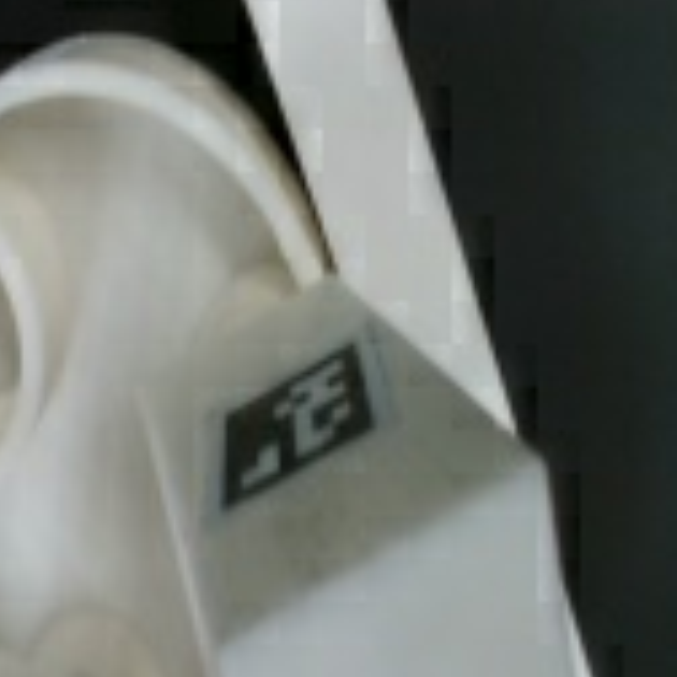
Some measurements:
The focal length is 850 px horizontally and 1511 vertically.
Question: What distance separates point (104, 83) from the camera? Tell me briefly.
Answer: Point (104, 83) lies at roughly 144 mm from the camera.

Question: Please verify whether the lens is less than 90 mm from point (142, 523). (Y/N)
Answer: N

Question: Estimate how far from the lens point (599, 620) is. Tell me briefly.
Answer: Along the camera's viewing axis, point (599, 620) is 197 mm out.

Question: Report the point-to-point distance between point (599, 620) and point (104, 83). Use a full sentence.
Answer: Measured in 3D, the distance from point (599, 620) to point (104, 83) is 129 mm.

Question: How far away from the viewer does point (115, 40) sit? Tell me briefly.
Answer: Point (115, 40) is at a depth of 165 mm.

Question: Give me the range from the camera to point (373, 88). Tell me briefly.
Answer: The scene depth at point (373, 88) is 144 mm.

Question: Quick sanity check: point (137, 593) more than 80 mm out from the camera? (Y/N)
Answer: Y

